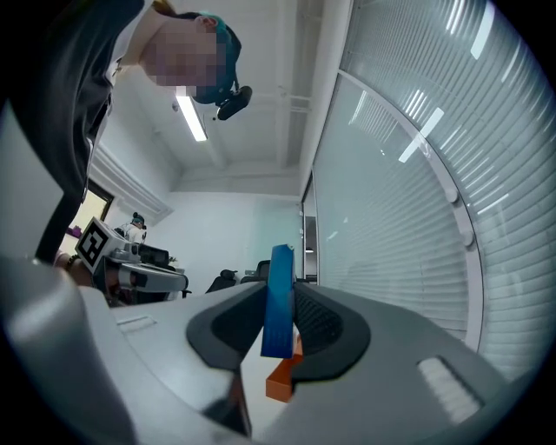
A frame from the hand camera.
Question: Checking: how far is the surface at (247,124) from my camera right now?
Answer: It's roughly 7.0 ft from the lens.

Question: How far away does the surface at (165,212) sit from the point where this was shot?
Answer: Roughly 8.2 ft.

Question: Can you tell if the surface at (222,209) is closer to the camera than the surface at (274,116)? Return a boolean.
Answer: false

